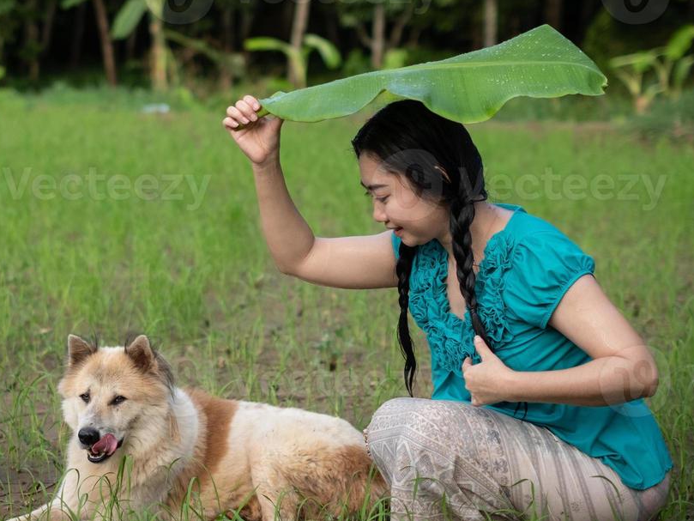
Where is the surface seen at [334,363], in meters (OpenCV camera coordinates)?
(-0.06, 0.50, 5.04)

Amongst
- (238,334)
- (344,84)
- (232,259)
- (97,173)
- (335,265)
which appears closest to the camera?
(344,84)

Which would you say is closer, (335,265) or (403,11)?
(335,265)

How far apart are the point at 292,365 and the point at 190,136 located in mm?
7082

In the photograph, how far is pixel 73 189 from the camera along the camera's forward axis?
8.36 metres

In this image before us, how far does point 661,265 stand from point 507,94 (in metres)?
4.31

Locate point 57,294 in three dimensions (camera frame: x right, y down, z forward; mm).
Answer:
(-1610, 194, 5591)

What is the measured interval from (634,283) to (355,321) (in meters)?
1.91

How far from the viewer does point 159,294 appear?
5501mm

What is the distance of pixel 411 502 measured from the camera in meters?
2.85

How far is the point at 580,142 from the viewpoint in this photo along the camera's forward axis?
12.1 m

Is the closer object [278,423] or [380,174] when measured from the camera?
[380,174]

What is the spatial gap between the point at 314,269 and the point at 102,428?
84 cm

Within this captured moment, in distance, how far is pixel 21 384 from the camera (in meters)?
4.52

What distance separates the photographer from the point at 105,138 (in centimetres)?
1106

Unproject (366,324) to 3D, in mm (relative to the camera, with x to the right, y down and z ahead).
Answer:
(102, 345, 5592)

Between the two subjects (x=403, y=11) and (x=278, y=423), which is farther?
(x=403, y=11)

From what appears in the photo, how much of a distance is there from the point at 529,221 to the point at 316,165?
7.07m

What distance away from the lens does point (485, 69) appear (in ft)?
9.35

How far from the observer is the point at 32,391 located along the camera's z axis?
4.46 m

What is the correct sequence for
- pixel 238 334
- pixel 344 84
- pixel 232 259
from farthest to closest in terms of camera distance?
pixel 232 259, pixel 238 334, pixel 344 84

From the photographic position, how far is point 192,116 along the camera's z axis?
14094mm

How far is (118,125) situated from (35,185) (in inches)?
157
